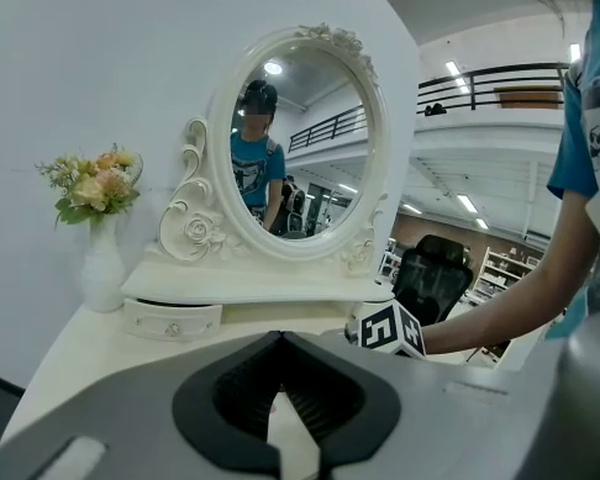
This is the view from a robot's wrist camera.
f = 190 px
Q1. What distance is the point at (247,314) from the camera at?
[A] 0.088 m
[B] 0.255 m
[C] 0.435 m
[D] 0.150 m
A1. [C]

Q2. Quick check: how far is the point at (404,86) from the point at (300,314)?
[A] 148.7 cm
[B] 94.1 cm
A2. [B]

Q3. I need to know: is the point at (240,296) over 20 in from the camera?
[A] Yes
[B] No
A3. [B]

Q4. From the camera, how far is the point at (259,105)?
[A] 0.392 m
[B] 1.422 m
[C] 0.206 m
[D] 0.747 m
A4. [A]

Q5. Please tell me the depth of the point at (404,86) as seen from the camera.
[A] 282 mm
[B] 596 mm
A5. [B]

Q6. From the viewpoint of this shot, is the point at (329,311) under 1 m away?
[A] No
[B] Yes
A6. [B]

